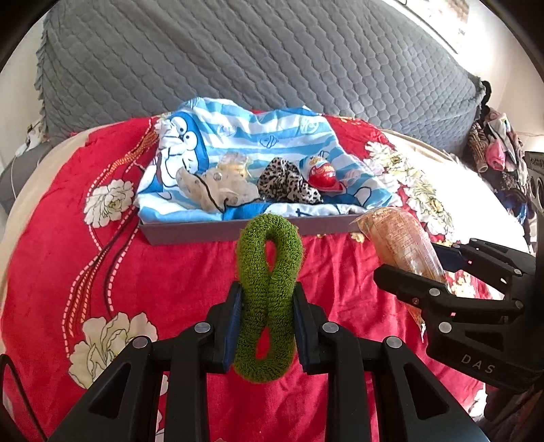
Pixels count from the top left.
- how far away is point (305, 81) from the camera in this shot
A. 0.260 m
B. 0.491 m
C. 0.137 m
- B. 0.491 m
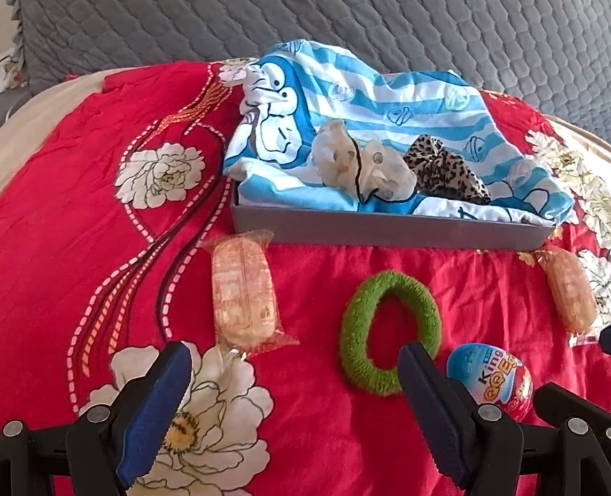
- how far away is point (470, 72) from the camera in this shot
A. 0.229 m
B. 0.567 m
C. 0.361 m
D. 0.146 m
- B. 0.567 m
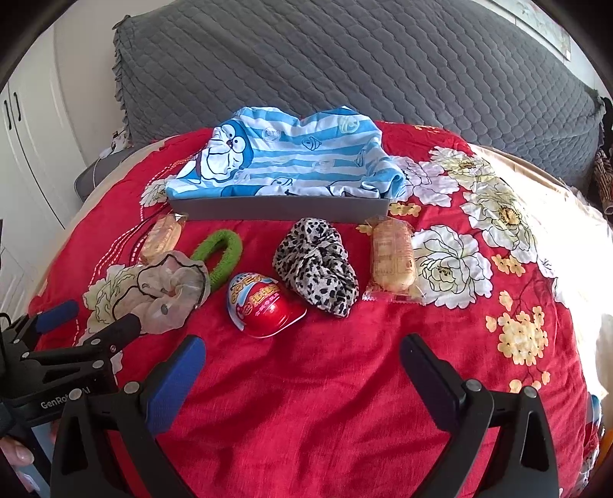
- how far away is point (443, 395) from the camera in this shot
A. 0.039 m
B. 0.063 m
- B. 0.063 m
